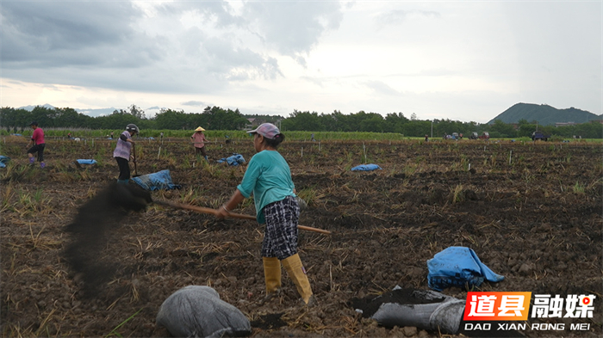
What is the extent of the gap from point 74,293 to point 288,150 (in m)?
15.0

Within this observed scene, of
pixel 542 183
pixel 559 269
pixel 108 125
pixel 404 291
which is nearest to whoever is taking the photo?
pixel 404 291

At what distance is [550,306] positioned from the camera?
3.03 metres

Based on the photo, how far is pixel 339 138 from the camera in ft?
124

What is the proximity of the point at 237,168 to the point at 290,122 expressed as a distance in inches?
2436

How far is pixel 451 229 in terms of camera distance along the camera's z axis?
5125mm

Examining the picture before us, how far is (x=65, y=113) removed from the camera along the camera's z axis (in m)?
59.9

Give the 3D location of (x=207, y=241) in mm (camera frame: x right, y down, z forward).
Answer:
(-1036, 795, 4805)

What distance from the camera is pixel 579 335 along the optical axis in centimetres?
277

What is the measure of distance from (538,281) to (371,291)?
4.39 ft

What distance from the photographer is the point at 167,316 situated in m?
2.67

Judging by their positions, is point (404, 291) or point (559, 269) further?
point (559, 269)

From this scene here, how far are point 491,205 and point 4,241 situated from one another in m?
6.05

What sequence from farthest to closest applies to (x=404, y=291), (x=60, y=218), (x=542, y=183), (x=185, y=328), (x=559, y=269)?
(x=542, y=183) → (x=60, y=218) → (x=559, y=269) → (x=404, y=291) → (x=185, y=328)

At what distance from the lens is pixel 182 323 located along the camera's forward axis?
2.60 m

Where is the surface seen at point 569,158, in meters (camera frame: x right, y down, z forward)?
(8.52, -0.33, 13.88)

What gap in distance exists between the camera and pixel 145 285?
139 inches

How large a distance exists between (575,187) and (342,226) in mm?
4555

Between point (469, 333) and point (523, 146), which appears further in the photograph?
point (523, 146)

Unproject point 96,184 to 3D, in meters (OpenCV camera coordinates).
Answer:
(-3.87, 0.29, 8.24)

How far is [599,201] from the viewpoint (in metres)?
6.65

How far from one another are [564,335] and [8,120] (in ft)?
229

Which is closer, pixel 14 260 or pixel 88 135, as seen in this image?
pixel 14 260
